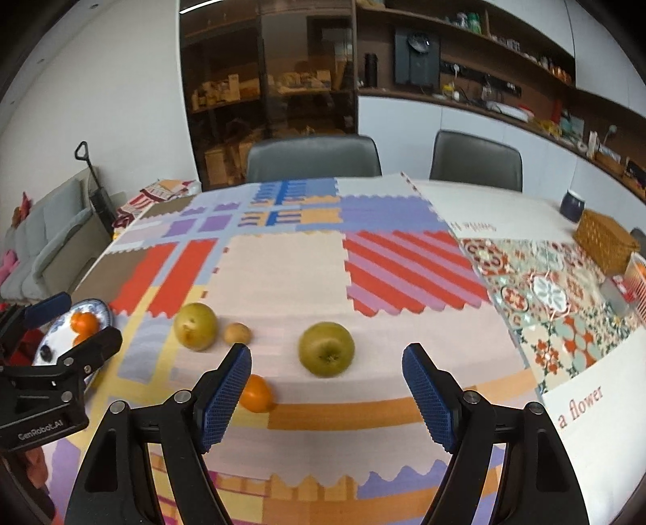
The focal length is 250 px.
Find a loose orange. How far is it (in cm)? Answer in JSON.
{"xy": [256, 394], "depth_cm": 17.6}
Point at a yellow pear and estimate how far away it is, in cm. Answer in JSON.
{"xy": [196, 326], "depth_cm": 21.0}
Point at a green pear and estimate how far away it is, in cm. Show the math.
Pixel: (326, 349)
Opposite edges: (298, 349), (354, 349)
Apparent size = 354 − 298 = 56 px
Physical size ≈ 4.7 cm
Depth = focal length × physical size / apparent size = 250 × 4.7 / 56 = 21.0 cm
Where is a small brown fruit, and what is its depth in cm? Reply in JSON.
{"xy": [237, 333], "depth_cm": 22.7}
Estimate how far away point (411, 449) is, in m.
0.16
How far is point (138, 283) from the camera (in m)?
0.32
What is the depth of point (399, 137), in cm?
94.3
